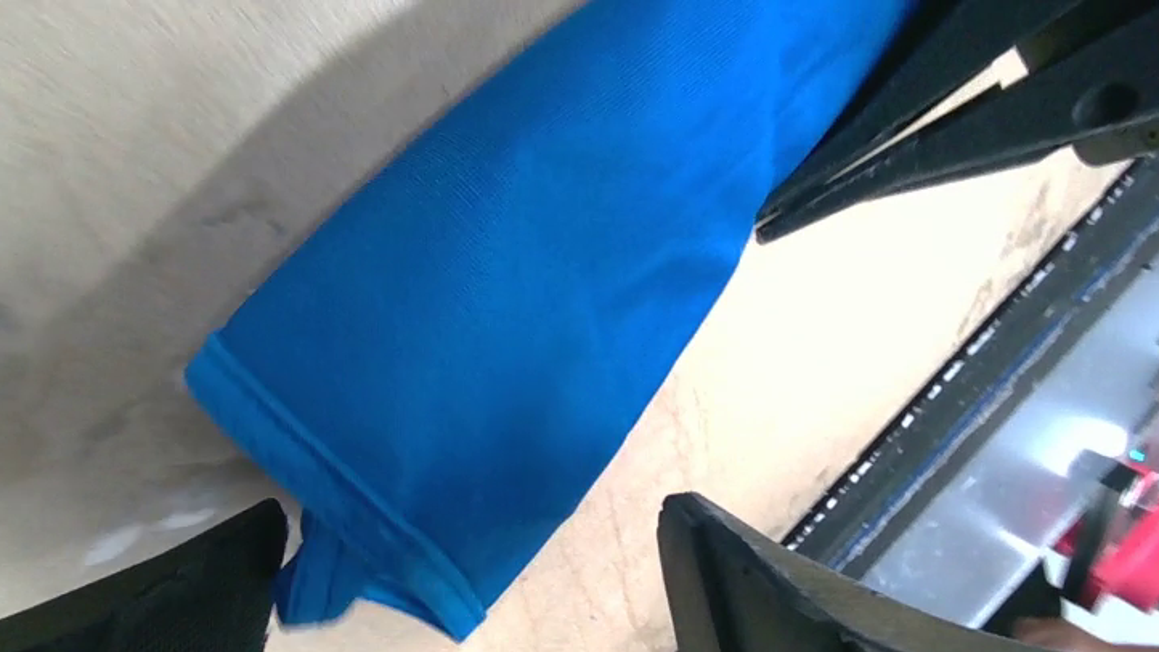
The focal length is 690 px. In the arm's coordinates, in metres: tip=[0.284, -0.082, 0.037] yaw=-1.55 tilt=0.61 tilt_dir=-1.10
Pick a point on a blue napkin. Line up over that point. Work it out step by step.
Blue napkin: at (431, 376)
Going straight down, the gripper lands at: (477, 502)
Offset right in the picture ≈ -0.006 m
Offset up in the picture ≈ 0.031 m
Picture right, in the arm's axes = (cos(yaw), sin(yaw)) = (cos(-1.55), sin(-1.55)) = (0.021, -1.000)
Picture up, in the arm's axes = (-sin(yaw), cos(yaw)) = (1.000, 0.021)
Move = offset right × picture right + offset up × picture up = -0.006 × (0.021, -1.000) + 0.031 × (1.000, 0.021) = (0.031, 0.007) m
New position = tip + move = (0.284, -0.082) + (0.031, 0.007) = (0.315, -0.075) m
Distance to move = √(0.031² + 0.007²) = 0.032 m
Lined up before moving (within 0.02 m)? 0.032 ≥ 0.02, so no
